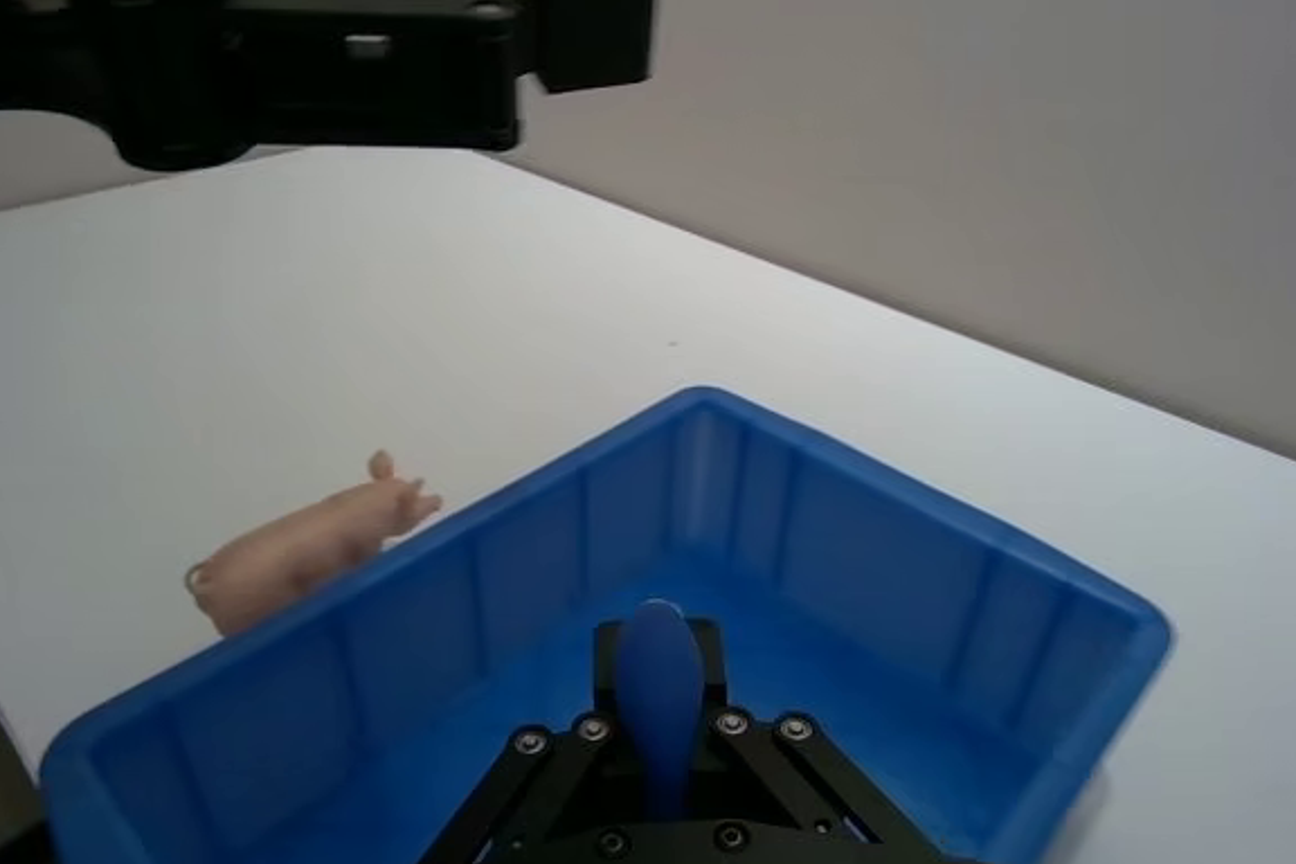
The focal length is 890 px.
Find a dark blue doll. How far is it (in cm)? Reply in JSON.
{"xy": [660, 687], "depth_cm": 14.8}
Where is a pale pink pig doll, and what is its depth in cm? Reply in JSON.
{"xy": [307, 543], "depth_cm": 30.3}
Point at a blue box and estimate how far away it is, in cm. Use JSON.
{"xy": [934, 529], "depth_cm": 28.3}
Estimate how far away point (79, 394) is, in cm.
46.7
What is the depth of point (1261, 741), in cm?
30.1
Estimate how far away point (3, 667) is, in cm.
33.0
